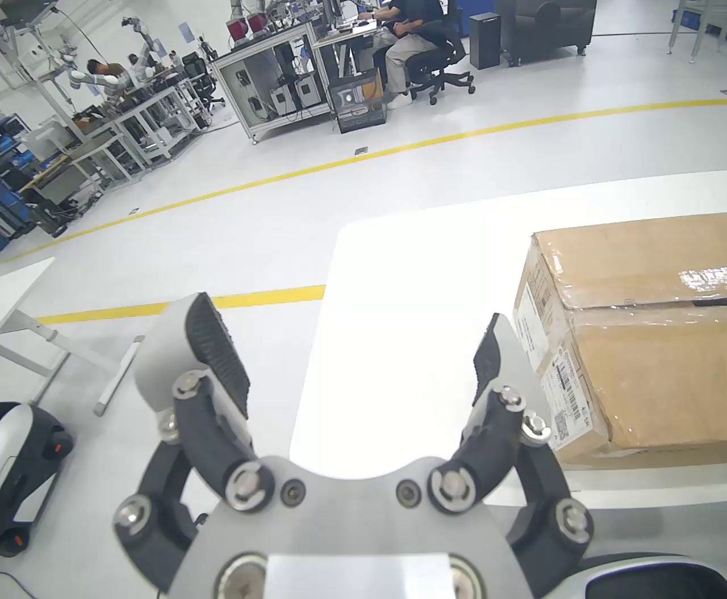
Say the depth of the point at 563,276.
26.1 cm from the camera.
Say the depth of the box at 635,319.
22.0 cm from the camera.
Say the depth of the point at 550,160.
156.7 cm from the camera.
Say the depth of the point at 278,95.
290.2 cm from the camera.
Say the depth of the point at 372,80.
236.3 cm from the camera.
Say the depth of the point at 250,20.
283.0 cm from the camera.
